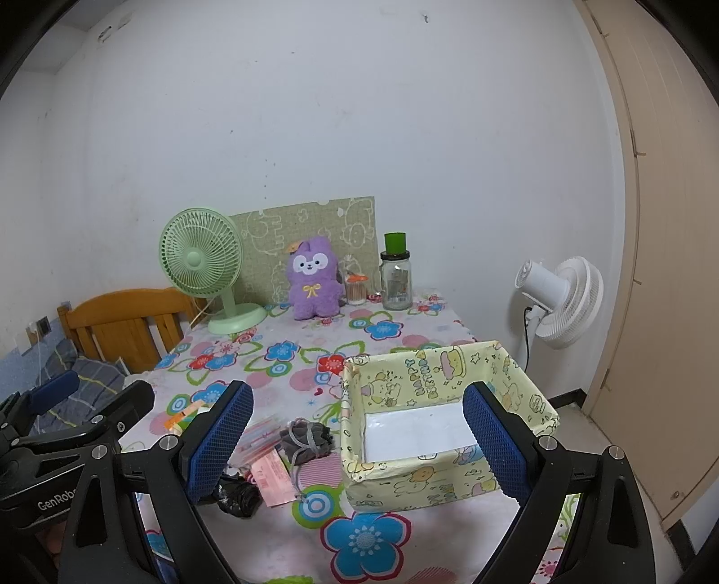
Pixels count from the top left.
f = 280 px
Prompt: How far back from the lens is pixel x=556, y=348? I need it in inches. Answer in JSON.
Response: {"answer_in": 25.8}

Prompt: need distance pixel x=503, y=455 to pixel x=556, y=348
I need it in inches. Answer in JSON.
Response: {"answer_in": 31.3}

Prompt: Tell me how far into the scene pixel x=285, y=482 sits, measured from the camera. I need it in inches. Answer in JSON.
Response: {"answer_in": 10.0}

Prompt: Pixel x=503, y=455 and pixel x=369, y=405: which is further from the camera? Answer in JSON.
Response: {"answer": "pixel x=369, y=405"}

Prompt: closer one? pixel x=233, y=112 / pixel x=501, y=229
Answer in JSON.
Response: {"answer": "pixel x=233, y=112"}

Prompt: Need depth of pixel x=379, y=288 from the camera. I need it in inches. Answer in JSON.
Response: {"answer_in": 32.2}

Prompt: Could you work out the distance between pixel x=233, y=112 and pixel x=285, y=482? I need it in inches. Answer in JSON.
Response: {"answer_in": 34.7}

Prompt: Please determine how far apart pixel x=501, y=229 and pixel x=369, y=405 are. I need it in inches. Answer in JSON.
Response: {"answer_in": 27.8}

